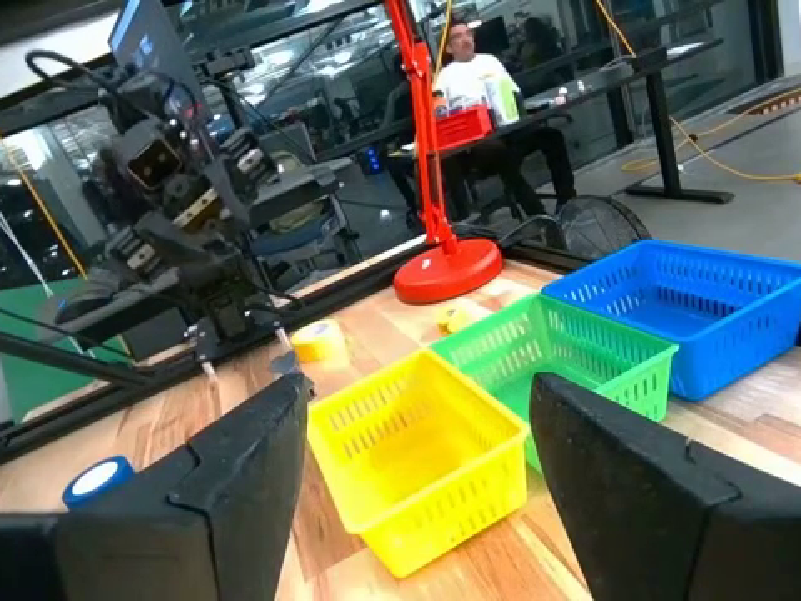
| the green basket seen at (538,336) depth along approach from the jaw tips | 32 cm |
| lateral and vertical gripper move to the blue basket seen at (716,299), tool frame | 25 cm right / 9 cm down |
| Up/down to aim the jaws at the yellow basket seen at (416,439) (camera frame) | down |
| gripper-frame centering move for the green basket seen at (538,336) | 13 cm right / 13 cm down |
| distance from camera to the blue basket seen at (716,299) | 41 cm |
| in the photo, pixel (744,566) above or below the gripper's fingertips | below |
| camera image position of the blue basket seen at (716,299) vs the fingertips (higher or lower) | higher |
